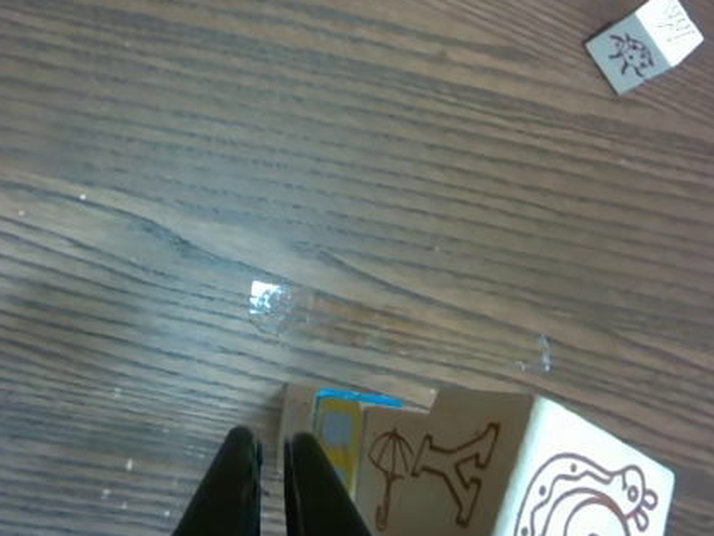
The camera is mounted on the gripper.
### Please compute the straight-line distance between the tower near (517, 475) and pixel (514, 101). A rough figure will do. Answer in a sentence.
It comes to 210 mm.

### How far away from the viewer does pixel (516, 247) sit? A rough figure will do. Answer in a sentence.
It's roughly 248 mm from the lens.

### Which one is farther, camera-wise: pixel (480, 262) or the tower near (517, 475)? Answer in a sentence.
The more distant is pixel (480, 262).

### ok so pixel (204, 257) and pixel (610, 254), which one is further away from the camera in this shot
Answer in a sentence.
It's pixel (610, 254).

